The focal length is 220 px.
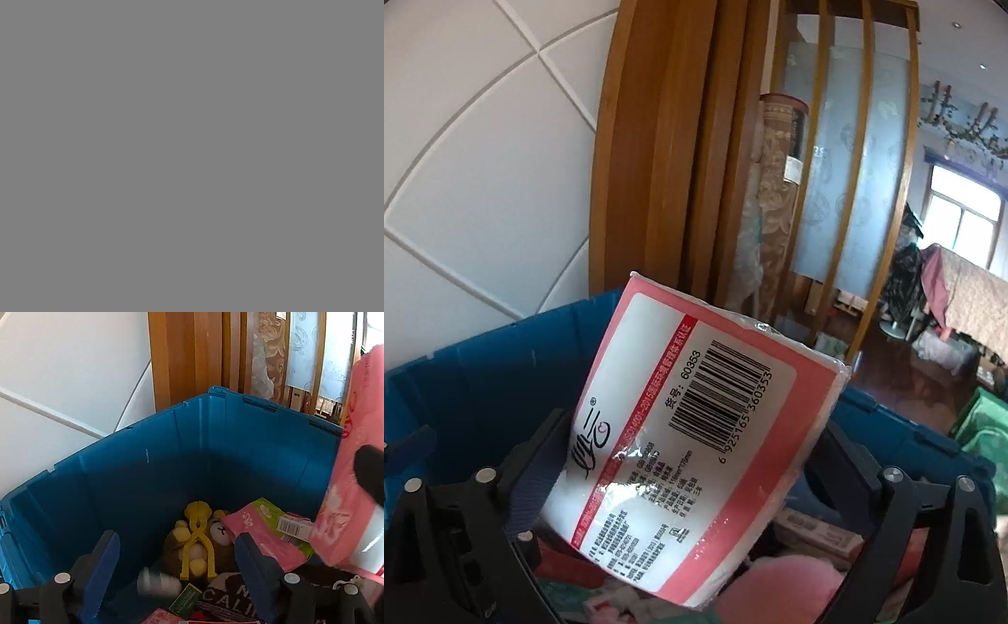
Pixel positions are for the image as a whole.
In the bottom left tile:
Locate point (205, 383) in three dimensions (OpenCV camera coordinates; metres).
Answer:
(0.041, -0.243, 0.598)

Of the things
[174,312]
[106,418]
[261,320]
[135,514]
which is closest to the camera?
[135,514]

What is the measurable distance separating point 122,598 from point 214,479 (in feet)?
0.97

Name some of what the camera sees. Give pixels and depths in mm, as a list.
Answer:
- white tiled wall [16,362]: 274 mm
- yellow toy [198,543]: 345 mm
- white medicine bottle [159,585]: 335 mm
- brown bear [221,533]: 358 mm
- blue bin [141,466]: 299 mm

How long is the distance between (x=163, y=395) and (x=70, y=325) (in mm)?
293

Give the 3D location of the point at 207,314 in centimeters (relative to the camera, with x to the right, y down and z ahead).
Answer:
(4.8, -40.3, 47.3)

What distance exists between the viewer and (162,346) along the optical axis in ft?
1.50

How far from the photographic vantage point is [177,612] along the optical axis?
0.26 meters

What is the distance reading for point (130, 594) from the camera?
0.34m

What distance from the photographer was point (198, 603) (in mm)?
253

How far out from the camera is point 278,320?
2.538ft

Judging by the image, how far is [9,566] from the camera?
0.09 m

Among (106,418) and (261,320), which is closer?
(106,418)

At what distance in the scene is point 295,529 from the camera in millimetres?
277

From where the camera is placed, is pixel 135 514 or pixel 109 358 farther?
pixel 109 358

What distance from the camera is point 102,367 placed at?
0.45 m

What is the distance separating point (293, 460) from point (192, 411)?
184 mm

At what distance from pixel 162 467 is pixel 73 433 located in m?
0.26
